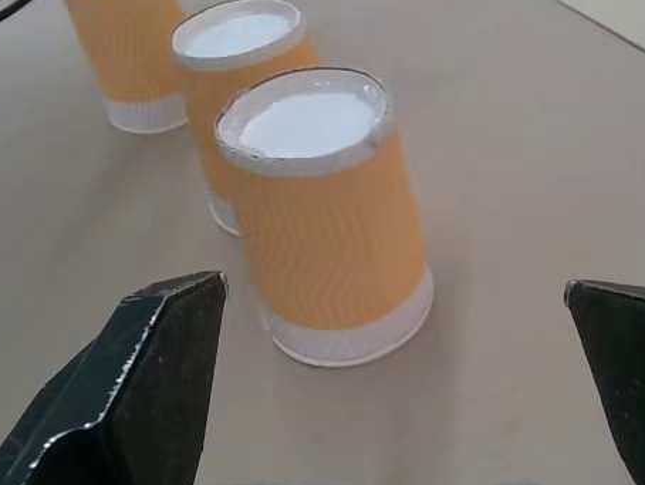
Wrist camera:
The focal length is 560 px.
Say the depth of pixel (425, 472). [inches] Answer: around 6.6 inches
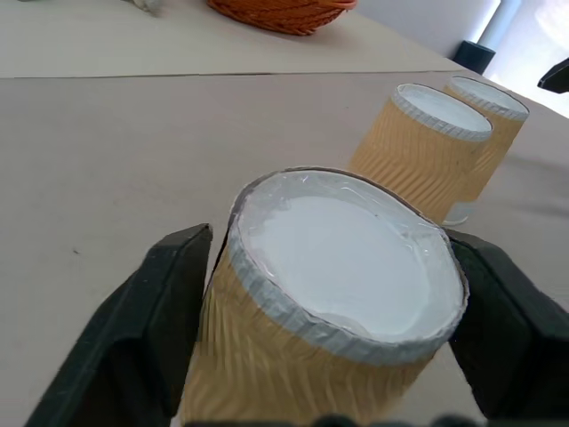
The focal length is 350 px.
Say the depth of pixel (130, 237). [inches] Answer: around 6.3 inches
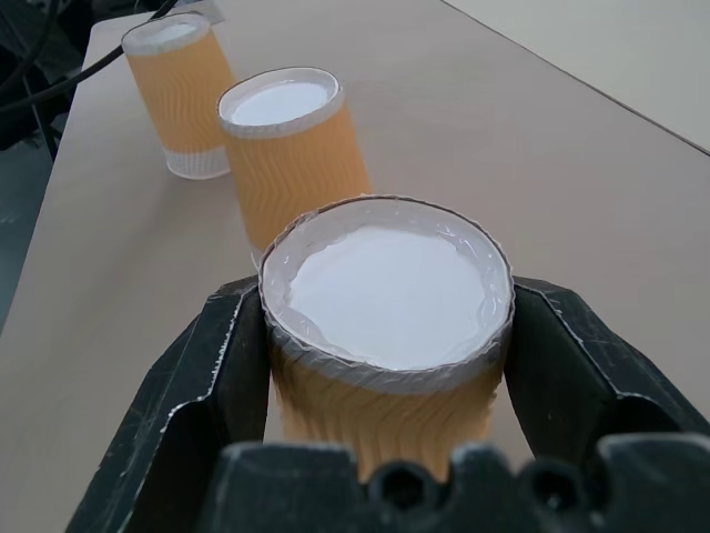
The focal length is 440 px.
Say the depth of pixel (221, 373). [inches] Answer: around 2.5 inches
